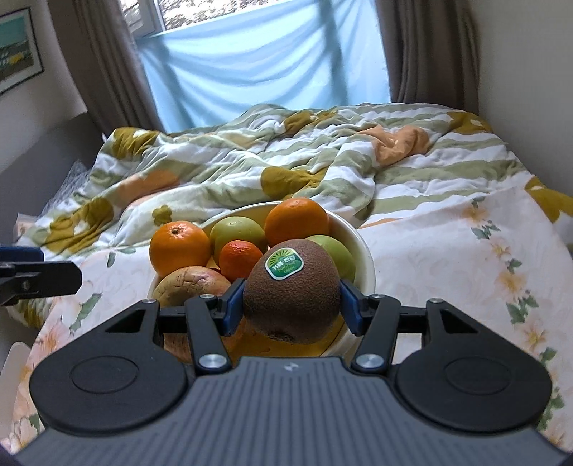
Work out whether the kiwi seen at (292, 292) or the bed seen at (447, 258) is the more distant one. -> The bed is the more distant one.
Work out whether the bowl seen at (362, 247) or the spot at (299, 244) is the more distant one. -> The bowl seen at (362, 247) is the more distant one.
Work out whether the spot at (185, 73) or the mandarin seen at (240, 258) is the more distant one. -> The spot at (185, 73) is the more distant one.
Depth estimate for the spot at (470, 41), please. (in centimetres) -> 75.9 cm.
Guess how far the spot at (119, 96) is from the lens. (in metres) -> The camera is 1.133 m from the spot at (119, 96).
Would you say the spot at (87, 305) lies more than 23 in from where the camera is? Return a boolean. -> False
